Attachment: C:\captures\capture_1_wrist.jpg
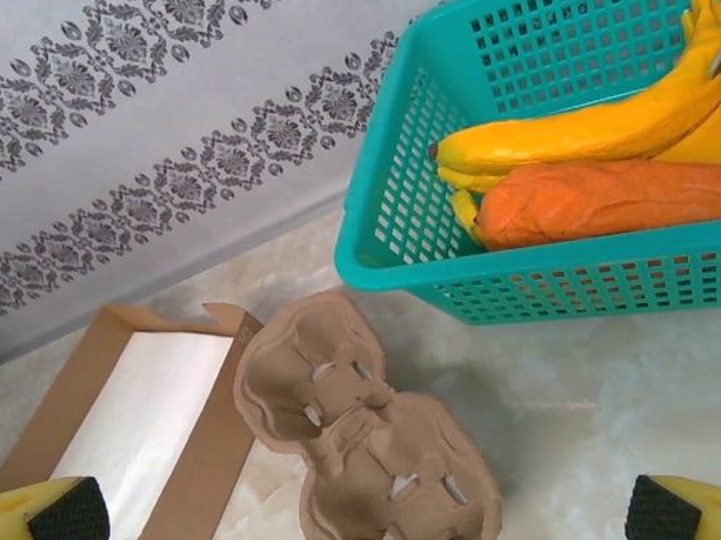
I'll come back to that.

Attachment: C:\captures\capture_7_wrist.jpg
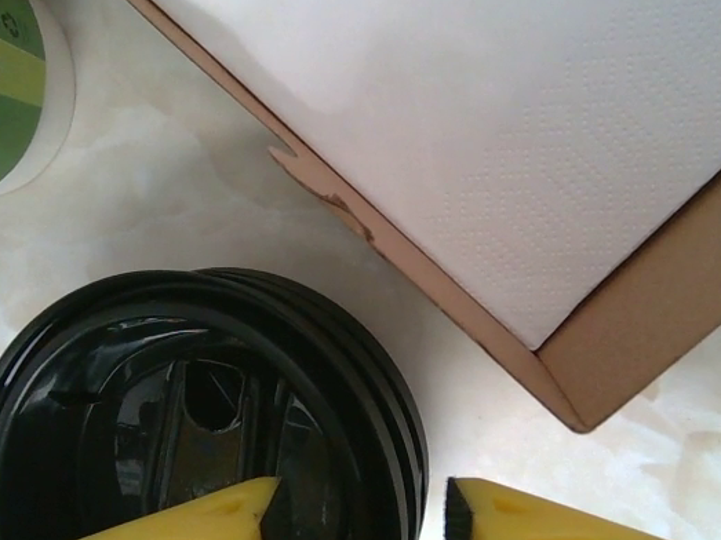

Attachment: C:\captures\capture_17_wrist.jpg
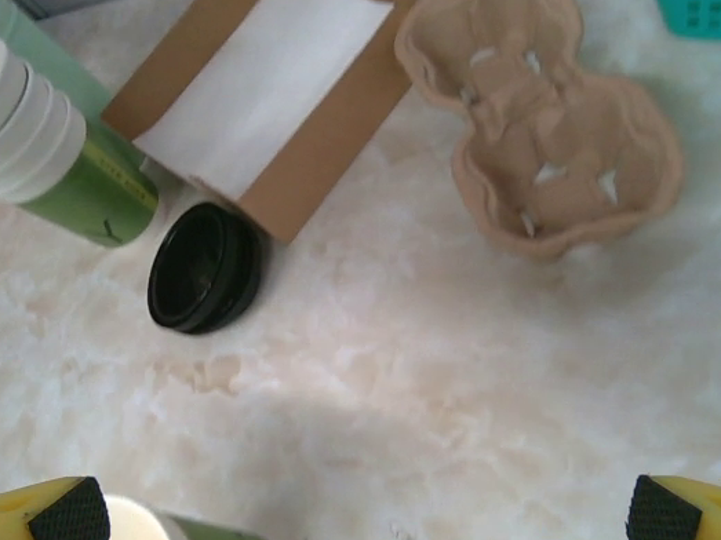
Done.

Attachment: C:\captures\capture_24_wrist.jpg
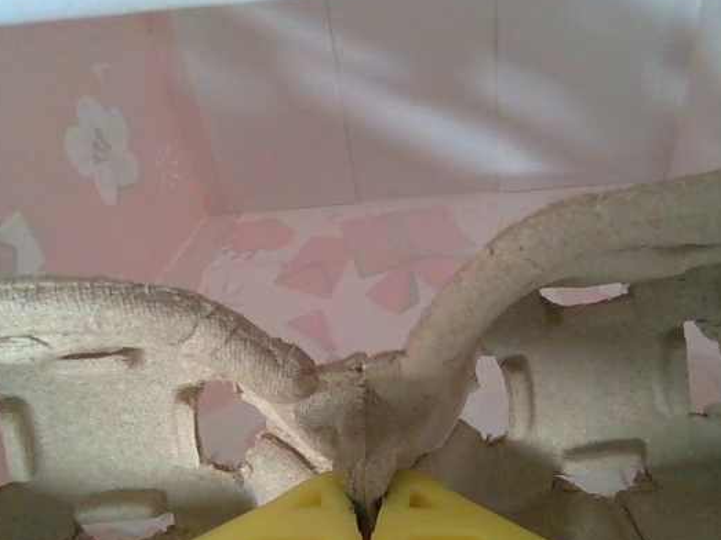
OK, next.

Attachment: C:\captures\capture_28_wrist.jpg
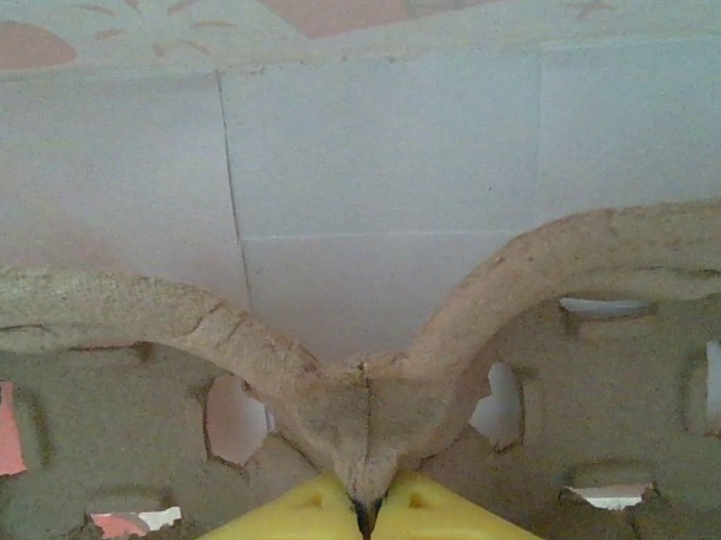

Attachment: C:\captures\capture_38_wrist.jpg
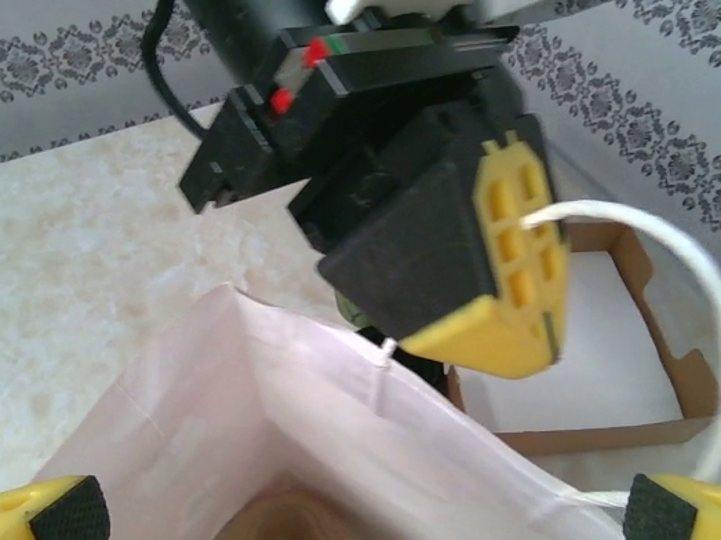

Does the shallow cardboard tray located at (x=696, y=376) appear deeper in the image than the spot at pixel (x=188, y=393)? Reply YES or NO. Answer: YES
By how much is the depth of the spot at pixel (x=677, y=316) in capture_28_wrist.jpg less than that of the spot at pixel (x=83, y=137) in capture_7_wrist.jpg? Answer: 1.6 in
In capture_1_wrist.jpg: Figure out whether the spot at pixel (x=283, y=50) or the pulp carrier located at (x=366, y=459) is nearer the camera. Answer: the pulp carrier located at (x=366, y=459)
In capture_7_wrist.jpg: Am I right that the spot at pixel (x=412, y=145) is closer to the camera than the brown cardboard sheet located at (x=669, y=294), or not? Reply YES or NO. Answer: NO
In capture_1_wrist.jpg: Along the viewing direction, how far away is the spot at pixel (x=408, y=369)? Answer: ~14.5 in
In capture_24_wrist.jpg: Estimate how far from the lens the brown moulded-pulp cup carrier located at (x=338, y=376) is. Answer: ~3.7 in
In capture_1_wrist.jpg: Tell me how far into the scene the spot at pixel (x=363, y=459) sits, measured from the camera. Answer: ~12.4 in
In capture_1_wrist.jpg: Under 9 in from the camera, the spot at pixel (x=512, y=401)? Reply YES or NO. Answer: NO
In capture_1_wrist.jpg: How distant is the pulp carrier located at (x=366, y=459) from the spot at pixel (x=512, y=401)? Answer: ~3.7 in
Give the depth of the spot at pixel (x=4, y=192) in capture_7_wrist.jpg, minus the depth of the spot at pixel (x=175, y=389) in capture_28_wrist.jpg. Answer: 1.5 in
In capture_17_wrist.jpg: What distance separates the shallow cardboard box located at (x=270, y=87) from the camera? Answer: ~17.6 in
